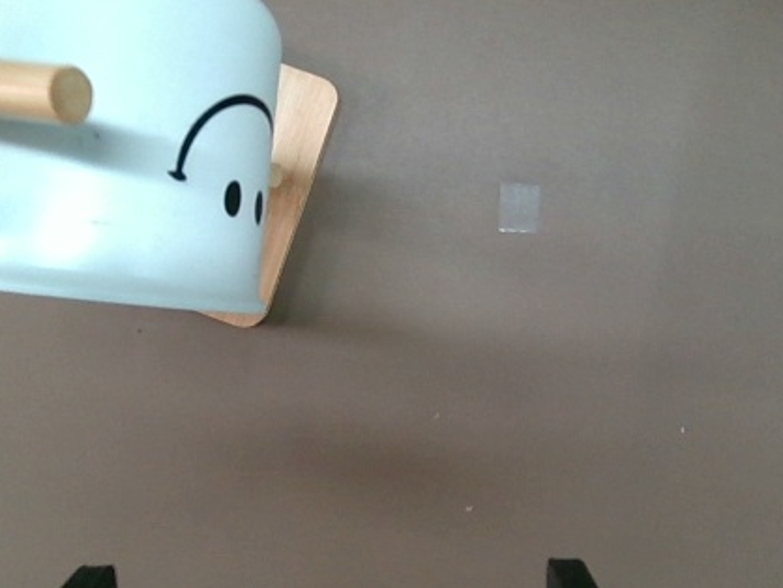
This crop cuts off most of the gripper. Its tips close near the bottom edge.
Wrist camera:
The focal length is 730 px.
The cup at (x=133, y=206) is positioned to the gripper's left.
In the gripper's forward direction, the gap from the tips to the cup measures 9 mm.
As shown by the wrist cam, the gripper reaches the cup in aim by moving up.
